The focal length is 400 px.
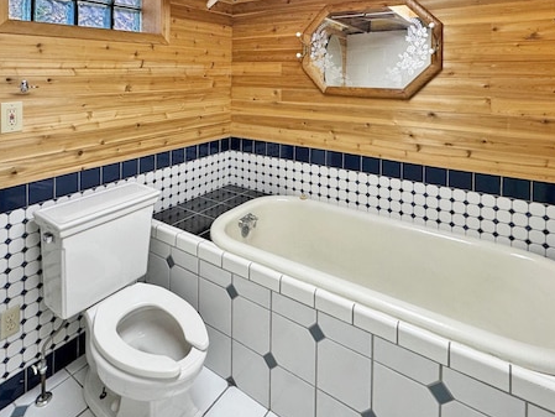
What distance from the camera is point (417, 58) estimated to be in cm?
220

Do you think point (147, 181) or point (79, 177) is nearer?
point (79, 177)

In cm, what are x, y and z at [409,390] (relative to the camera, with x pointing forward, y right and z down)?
(140, 45, 63)

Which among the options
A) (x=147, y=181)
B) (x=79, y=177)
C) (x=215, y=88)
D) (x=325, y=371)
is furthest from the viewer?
(x=215, y=88)

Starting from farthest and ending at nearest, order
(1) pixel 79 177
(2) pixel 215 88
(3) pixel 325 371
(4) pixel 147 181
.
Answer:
(2) pixel 215 88, (4) pixel 147 181, (1) pixel 79 177, (3) pixel 325 371

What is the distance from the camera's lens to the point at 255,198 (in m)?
2.74

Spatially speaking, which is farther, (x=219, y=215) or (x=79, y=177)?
(x=219, y=215)

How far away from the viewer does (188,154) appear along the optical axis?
2.62m

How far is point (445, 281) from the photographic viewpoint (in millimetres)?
2168

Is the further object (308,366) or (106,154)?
(106,154)

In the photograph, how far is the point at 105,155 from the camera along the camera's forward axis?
81.3 inches

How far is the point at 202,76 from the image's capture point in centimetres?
265

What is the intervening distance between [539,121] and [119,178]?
2.10m

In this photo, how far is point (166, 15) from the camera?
7.38 ft

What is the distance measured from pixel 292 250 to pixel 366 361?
118cm

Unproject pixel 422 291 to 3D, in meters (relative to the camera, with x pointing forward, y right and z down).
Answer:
(2.23, 0.78, 0.45)

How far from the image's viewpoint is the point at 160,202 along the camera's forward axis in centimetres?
244

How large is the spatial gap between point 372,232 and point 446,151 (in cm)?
58

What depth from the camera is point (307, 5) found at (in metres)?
2.55

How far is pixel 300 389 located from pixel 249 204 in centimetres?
119

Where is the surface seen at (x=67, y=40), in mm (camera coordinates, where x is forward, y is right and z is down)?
(1794, -956, -762)

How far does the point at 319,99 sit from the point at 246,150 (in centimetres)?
67

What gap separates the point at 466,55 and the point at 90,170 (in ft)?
6.45
